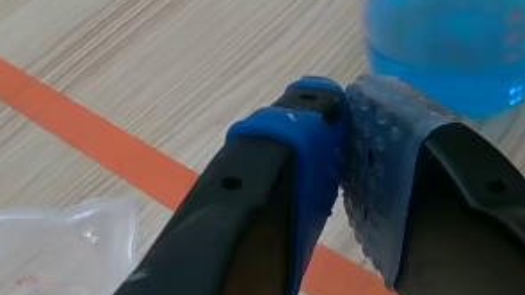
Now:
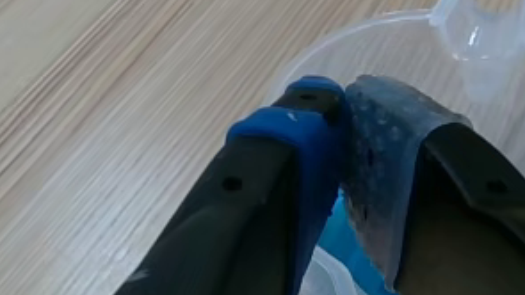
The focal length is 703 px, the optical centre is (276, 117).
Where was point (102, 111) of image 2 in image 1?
out of view
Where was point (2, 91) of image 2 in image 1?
out of view
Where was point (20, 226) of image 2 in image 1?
[167, 29]
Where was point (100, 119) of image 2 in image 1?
out of view
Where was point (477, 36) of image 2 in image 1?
out of view
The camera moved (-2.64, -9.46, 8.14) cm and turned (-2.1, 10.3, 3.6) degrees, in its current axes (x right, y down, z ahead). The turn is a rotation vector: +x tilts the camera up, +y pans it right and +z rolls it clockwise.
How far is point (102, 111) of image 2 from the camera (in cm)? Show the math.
In image 1: out of view, so can't triangulate
Depth by eye ~ 30.2 cm
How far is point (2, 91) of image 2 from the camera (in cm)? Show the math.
In image 1: out of view, so can't triangulate
Depth by eye ~ 31.3 cm
